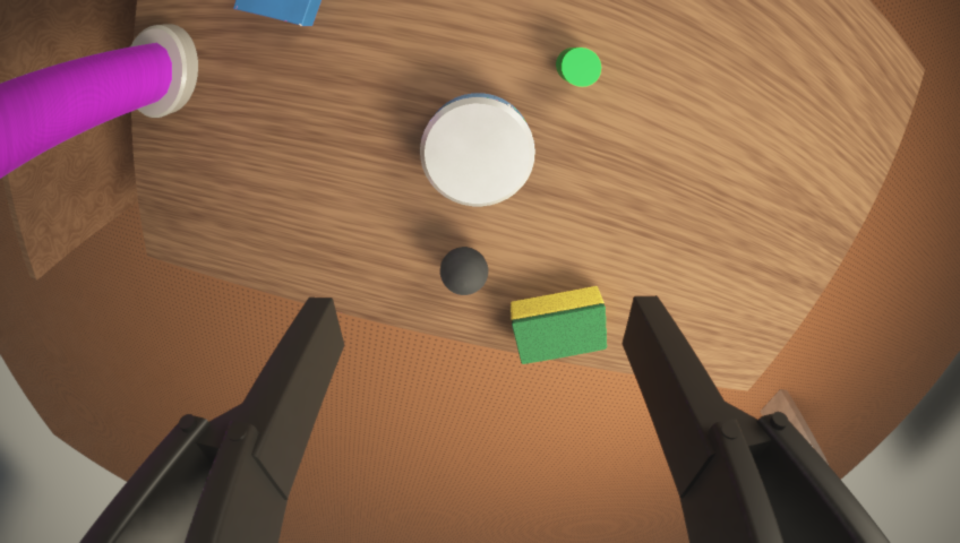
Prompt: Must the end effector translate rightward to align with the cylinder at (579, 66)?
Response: yes

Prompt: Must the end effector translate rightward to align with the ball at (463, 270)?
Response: no

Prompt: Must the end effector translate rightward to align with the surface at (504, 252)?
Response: yes

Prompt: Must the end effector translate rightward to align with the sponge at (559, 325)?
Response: yes

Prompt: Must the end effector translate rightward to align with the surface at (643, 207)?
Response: yes

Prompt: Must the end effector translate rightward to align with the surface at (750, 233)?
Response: yes

